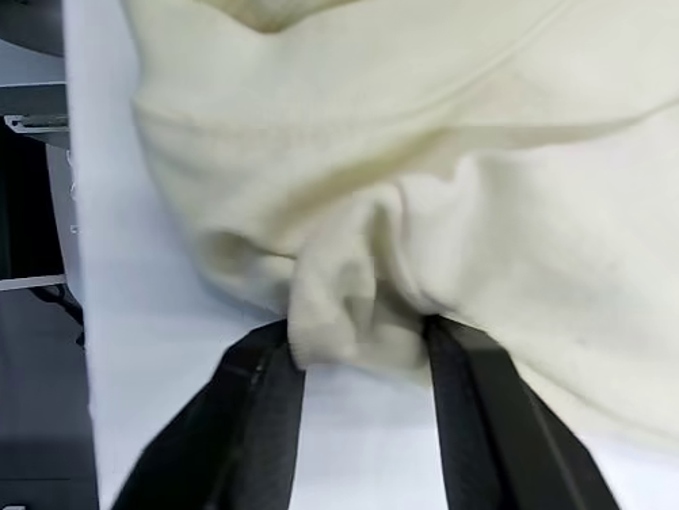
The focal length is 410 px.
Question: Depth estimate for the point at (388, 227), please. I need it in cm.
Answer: 8.4 cm

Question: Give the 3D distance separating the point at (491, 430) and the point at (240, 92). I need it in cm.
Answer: 7.4 cm

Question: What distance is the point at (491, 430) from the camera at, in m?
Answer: 0.056 m

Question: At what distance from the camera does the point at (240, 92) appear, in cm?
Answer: 8.4 cm

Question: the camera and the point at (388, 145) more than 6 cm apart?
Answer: yes

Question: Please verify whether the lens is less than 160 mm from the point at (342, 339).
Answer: yes

